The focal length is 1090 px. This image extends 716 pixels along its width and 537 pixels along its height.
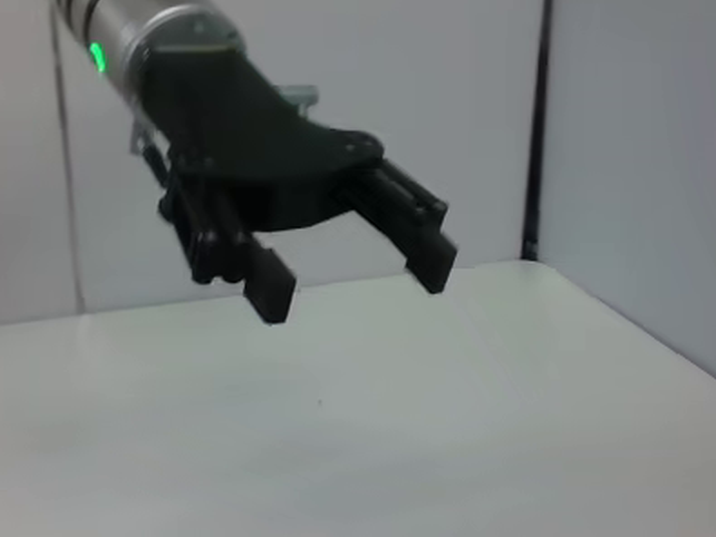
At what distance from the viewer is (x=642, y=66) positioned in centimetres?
83.6

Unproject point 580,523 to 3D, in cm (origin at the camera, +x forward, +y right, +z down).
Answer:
(62.7, 12.6, 14.5)

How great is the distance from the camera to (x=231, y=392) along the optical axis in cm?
77.5

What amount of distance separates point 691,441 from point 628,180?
24.3 centimetres

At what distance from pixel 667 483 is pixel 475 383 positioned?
167mm

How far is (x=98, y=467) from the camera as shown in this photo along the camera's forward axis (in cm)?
68.1

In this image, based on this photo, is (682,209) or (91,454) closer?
(91,454)

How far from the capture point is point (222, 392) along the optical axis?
0.775 m

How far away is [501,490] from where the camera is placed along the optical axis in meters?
0.659

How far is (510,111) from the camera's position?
38.28 inches

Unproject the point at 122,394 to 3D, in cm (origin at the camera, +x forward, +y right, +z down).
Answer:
(77.1, -16.6, 8.9)

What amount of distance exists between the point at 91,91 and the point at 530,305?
39.6cm

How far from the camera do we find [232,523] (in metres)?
0.625

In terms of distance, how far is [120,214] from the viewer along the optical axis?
888 mm

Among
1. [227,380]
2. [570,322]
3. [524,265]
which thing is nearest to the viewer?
[227,380]

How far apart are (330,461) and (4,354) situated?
297 mm

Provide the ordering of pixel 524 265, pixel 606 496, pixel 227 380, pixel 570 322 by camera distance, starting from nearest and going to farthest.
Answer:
pixel 606 496
pixel 227 380
pixel 570 322
pixel 524 265

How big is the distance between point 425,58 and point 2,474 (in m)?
0.480

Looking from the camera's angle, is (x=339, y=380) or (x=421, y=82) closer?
(x=339, y=380)

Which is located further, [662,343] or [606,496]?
[662,343]

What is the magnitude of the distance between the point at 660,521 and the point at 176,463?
0.292 meters

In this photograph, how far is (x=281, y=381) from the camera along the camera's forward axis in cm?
79.0

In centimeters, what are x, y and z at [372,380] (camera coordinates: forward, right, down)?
(79.4, 1.1, 8.1)
